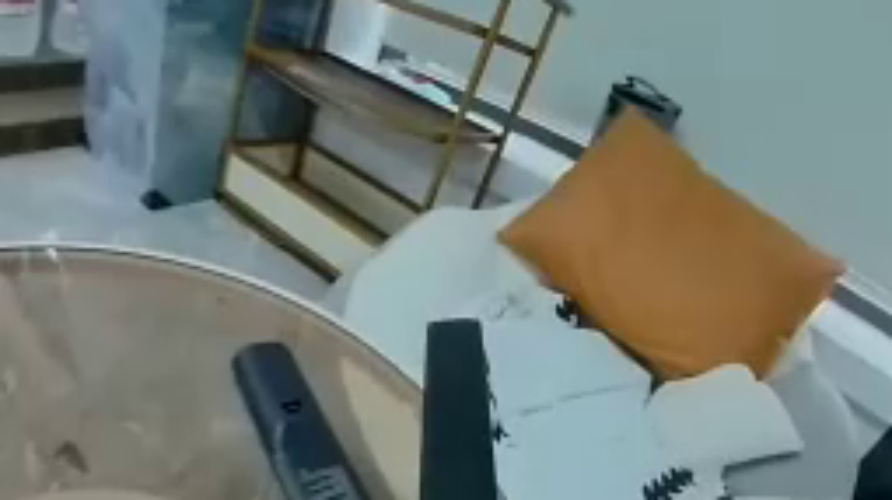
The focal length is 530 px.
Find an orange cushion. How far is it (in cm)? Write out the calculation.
Pixel: (655, 246)
Opposite edges: (563, 179), (784, 345)
Span in pixels = sqrt((784 - 563)**2 + (345 - 179)**2) = 276 px
True span ~ 50.1 cm
Depth = focal length * true span / span in pixels = 530 * 50.1 / 276 = 96.2 cm
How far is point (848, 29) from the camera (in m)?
0.931
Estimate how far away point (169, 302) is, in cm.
42.8
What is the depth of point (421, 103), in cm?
122.2
